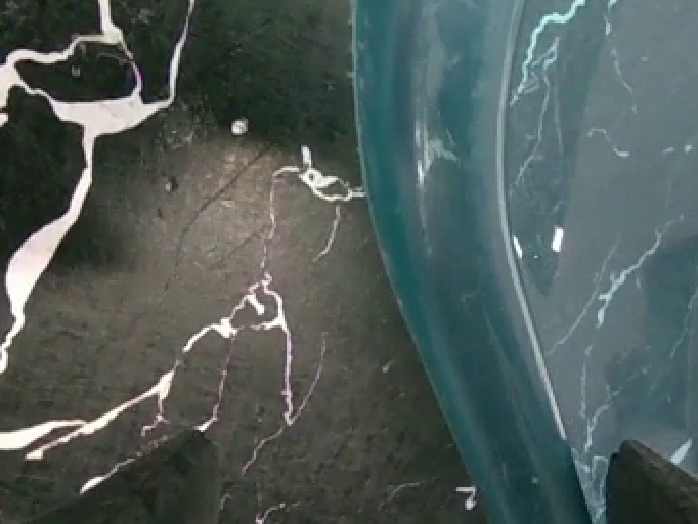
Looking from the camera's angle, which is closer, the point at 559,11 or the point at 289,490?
the point at 559,11

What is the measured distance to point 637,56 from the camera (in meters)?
0.19

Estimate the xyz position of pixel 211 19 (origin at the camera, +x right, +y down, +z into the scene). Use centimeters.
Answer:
(-2.4, -4.2, 16.4)

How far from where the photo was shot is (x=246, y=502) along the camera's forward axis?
22.1 cm

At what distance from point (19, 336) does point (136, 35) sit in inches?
2.55

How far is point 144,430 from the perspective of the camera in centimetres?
20.1

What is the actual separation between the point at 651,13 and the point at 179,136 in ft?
0.33

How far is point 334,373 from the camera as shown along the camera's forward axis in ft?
0.69

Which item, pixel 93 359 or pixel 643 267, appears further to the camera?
pixel 643 267

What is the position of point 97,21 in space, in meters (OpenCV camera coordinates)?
(-0.042, -0.041, 0.159)

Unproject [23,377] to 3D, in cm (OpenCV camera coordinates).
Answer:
(-6.7, 2.4, 18.7)

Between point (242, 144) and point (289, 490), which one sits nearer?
point (242, 144)

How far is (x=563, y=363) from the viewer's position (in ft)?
0.75

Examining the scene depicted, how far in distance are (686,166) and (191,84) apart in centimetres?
11.8

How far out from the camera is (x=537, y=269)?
8.32 inches

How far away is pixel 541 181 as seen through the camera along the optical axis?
0.20 meters

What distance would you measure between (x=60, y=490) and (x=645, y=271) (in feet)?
0.49

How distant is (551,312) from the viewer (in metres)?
0.22

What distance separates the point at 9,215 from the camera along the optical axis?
17.1 centimetres

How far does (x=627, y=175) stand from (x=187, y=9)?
4.16 inches

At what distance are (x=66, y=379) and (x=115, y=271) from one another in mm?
28
